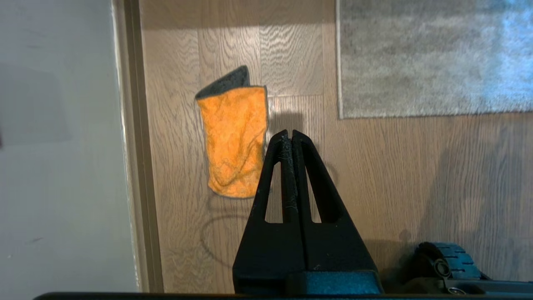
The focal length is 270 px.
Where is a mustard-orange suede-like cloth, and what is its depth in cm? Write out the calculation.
Position in the image: (234, 109)
Edge pixels: (231, 89), (238, 197)
Size in pixels = √((238 − 231)² + (197 − 89)²) = 108 px
Actual size ≈ 22.3 cm
Distance = focal length × actual size ÷ size in pixels = 270 × 22.3 ÷ 108 = 55.8 cm
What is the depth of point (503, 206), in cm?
57.9
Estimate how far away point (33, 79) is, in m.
0.32
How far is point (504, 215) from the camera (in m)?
0.58
